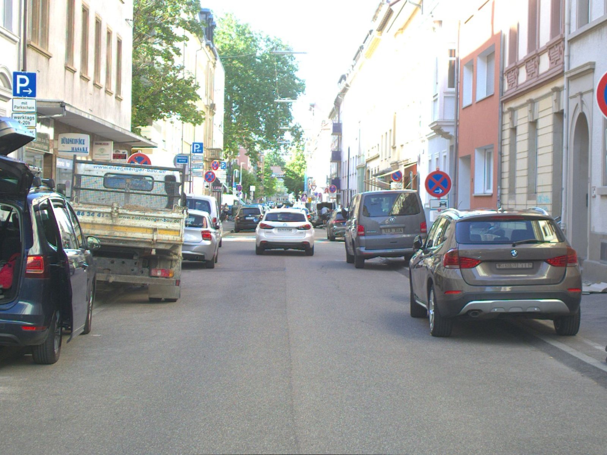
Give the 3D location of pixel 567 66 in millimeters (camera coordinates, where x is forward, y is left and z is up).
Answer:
(27951, -5661, 3428)

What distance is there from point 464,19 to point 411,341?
29297mm

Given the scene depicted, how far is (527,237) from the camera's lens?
15.1 meters

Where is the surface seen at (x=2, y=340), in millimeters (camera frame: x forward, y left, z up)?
(11747, 2727, -1017)

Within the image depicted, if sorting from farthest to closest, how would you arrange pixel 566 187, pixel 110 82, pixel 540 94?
pixel 110 82 > pixel 540 94 > pixel 566 187

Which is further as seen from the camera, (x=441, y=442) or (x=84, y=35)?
(x=84, y=35)

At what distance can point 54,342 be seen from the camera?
12.1m

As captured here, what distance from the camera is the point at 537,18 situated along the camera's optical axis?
105 feet

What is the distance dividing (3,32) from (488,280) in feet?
49.8

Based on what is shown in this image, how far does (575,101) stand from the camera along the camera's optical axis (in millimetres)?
27250

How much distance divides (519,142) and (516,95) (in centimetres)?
122

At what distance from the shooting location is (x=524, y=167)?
33892 mm

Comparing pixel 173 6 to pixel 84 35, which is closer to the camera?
pixel 84 35

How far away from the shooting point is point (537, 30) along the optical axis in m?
31.8

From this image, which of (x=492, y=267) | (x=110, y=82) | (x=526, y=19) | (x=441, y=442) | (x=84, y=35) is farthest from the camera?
(x=110, y=82)

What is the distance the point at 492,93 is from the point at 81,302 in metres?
28.2

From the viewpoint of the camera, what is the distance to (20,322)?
38.4 ft

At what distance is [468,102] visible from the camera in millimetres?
43117

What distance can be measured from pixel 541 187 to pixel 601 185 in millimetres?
6460

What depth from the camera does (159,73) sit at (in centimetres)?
5973

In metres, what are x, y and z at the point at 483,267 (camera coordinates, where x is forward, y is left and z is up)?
(14.98, -2.07, -0.46)

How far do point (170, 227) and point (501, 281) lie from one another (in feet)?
19.7
